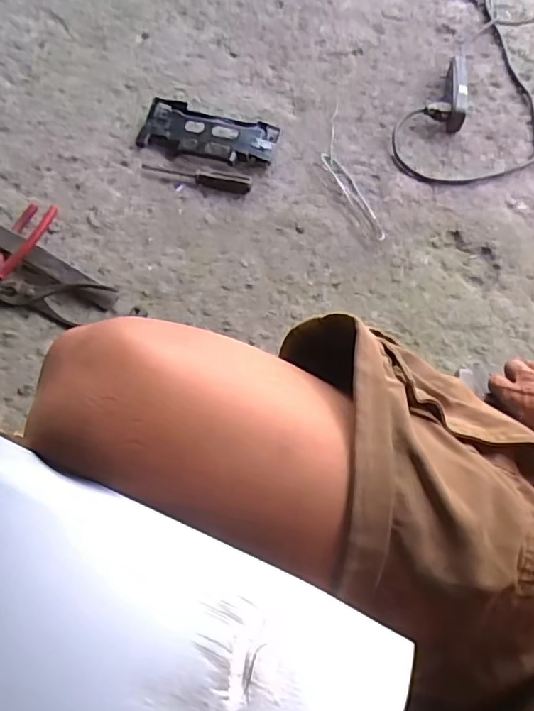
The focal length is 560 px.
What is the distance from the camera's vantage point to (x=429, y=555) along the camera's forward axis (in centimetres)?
24.6

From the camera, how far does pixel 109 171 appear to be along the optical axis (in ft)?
2.746

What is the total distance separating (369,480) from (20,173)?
0.777 metres

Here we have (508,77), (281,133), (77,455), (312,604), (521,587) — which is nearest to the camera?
(312,604)

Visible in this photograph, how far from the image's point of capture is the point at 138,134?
2.871 ft

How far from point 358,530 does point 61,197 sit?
0.721 m

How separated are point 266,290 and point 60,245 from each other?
0.289 metres

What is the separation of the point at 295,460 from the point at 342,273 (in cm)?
56.4

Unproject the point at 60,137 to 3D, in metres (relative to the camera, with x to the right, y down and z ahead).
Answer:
(-0.318, -0.337, 0.864)

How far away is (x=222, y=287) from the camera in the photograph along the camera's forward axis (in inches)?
29.31

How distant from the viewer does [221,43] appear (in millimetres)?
1008

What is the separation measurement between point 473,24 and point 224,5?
48.0cm

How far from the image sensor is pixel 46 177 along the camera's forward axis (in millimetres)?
822

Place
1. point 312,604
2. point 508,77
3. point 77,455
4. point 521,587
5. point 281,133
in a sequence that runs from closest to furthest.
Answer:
point 312,604, point 77,455, point 521,587, point 281,133, point 508,77

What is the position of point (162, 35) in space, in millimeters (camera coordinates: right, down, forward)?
(-186, -572, 1002)

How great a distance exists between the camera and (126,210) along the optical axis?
804mm

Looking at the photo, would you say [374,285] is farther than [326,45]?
No

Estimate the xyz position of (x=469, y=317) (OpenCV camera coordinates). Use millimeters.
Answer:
(273, -51, 755)

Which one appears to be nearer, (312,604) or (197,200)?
(312,604)

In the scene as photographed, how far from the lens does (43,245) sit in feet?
2.496

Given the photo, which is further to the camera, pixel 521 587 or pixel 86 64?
pixel 86 64

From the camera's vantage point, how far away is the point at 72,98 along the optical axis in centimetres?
90.6

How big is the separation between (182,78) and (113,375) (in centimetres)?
86.7
